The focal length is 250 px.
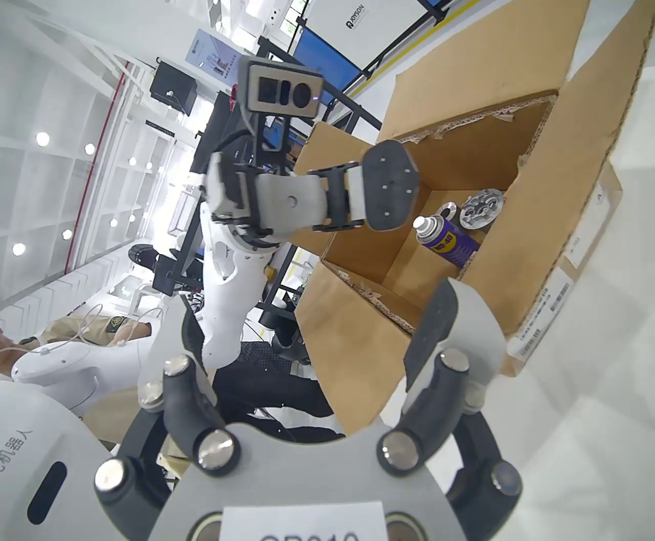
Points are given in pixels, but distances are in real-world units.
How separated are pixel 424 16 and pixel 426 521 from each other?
3.314 meters

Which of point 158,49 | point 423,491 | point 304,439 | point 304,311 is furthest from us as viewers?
point 158,49

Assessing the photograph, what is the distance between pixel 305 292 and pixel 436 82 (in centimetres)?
38.6

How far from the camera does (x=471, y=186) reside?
1.289 ft

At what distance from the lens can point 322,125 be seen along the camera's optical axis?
17.62 inches

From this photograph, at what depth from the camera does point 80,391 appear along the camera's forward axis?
397mm

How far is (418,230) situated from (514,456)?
27.9cm

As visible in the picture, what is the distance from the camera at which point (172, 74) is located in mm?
3260

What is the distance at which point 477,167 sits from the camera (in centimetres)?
33.2

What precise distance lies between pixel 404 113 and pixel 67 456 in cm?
64.2

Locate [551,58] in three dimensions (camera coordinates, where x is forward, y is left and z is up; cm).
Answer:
(17.5, -19.4, 17.6)

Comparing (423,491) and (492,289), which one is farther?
(492,289)

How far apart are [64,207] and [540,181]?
20.236 feet

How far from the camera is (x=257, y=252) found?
29.8 cm

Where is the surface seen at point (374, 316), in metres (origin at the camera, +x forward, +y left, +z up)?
(0.272, -0.062, -0.053)

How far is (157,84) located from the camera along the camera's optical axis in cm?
328.3

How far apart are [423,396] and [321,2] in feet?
12.087

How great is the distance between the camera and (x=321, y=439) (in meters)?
0.987

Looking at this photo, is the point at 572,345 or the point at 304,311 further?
the point at 304,311

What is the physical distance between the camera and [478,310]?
0.080 metres

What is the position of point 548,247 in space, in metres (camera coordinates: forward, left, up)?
(0.158, -0.158, 0.015)

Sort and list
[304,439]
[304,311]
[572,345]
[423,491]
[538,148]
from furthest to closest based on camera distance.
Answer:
[304,439], [304,311], [572,345], [538,148], [423,491]
